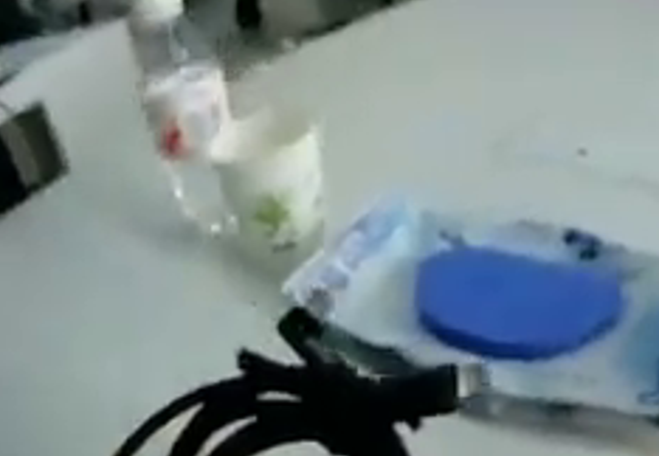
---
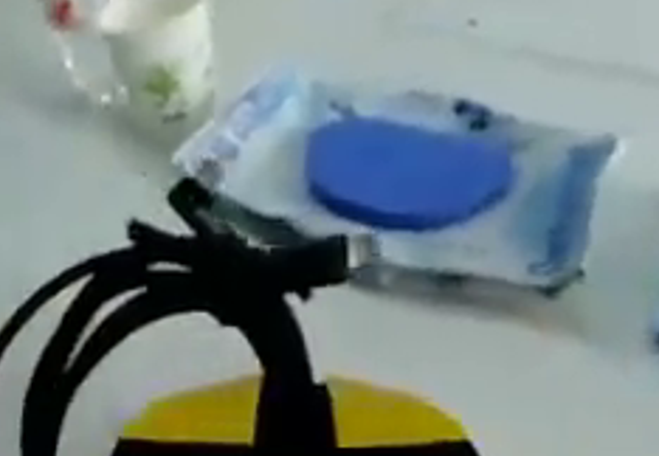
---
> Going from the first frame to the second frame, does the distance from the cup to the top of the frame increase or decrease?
Decrease.
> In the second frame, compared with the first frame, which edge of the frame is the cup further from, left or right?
Right.
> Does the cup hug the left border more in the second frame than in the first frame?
Yes.
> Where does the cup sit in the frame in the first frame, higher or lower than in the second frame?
Lower.
